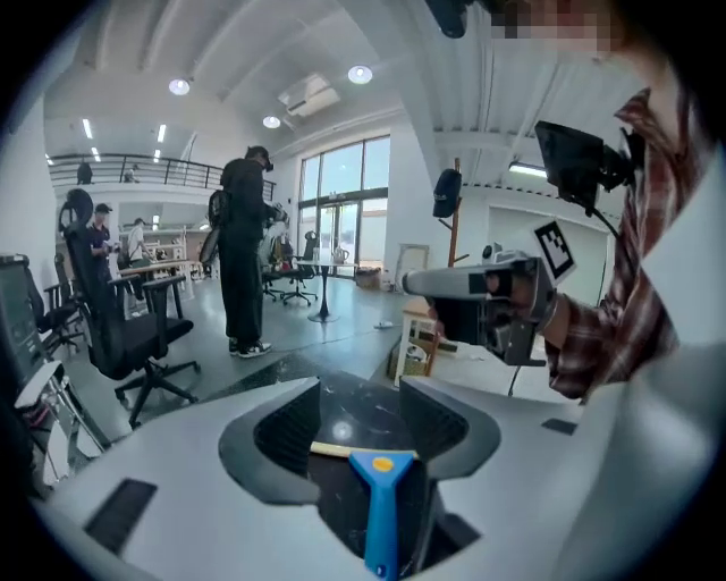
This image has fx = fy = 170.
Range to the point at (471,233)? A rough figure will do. 3.4 m.
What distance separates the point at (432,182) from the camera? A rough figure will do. 2.8 m.
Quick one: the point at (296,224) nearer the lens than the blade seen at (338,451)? No.
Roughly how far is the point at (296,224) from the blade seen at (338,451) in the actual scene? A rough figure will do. 6.6 m.
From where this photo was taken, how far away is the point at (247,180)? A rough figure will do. 0.9 m.
